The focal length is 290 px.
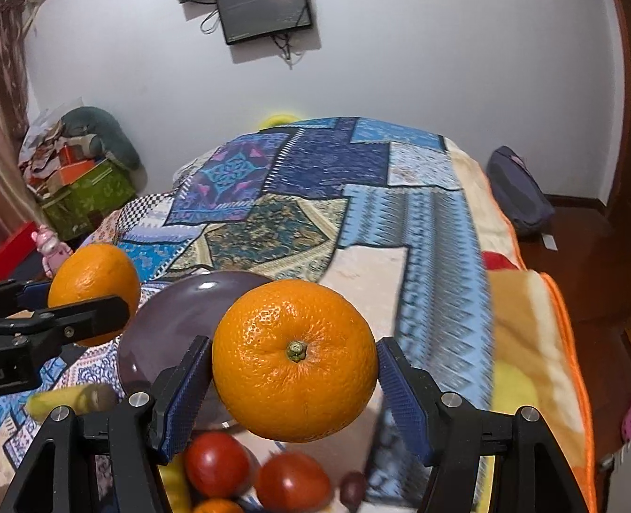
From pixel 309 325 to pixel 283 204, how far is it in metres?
0.35

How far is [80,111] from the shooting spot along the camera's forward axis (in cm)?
108.5

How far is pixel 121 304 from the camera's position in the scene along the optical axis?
121 millimetres

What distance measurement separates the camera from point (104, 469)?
5.50 inches

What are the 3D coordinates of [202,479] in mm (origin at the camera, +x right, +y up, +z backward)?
(-69, -142, -134)

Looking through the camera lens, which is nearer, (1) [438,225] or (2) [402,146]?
(1) [438,225]

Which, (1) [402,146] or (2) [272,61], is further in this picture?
(2) [272,61]

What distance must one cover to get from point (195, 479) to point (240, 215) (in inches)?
15.45

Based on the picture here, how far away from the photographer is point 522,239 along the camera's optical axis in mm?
1156

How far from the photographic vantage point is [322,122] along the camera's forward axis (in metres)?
0.64

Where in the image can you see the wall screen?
(262, 6)

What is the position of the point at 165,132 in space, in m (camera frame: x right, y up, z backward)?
(-0.799, 0.686, -1.321)

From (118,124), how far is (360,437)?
1748 mm

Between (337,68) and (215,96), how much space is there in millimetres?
598

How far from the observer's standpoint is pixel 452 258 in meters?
0.28

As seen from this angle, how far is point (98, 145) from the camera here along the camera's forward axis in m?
1.17

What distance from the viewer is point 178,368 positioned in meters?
0.08

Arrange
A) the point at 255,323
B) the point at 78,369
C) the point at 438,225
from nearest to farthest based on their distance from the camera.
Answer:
the point at 255,323, the point at 78,369, the point at 438,225
